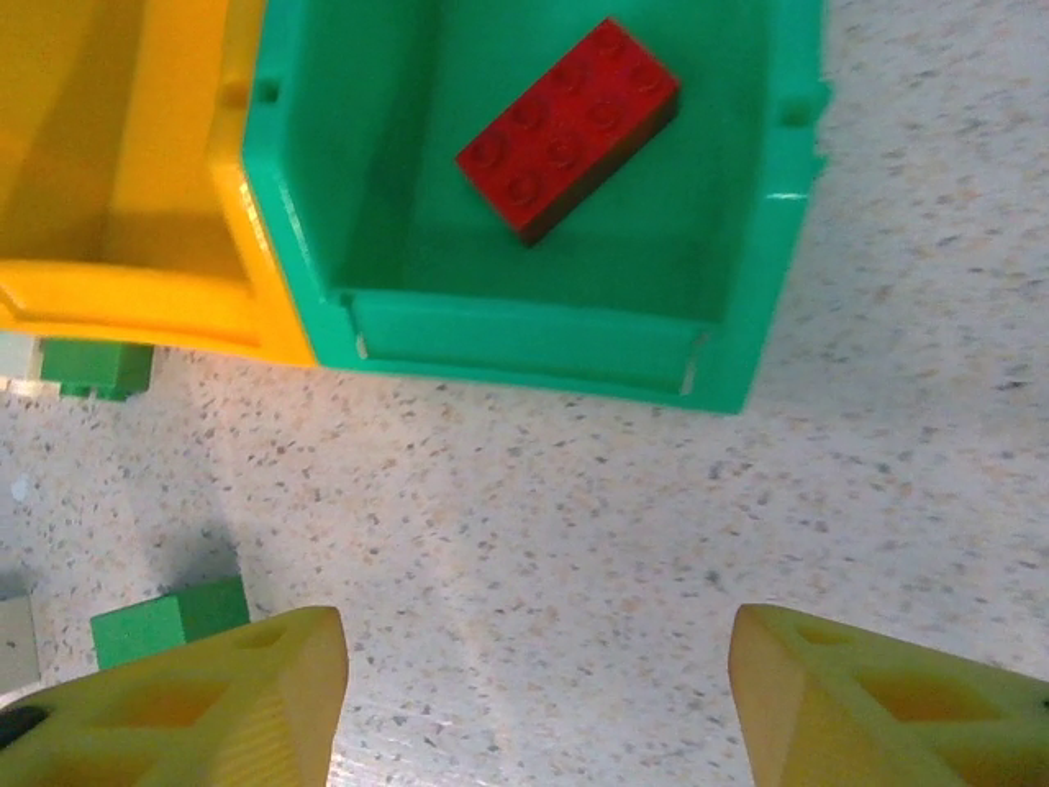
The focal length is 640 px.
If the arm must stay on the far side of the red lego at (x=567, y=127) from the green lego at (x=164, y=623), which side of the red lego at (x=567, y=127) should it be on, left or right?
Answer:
right
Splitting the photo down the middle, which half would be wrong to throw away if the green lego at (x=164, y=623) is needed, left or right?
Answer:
left
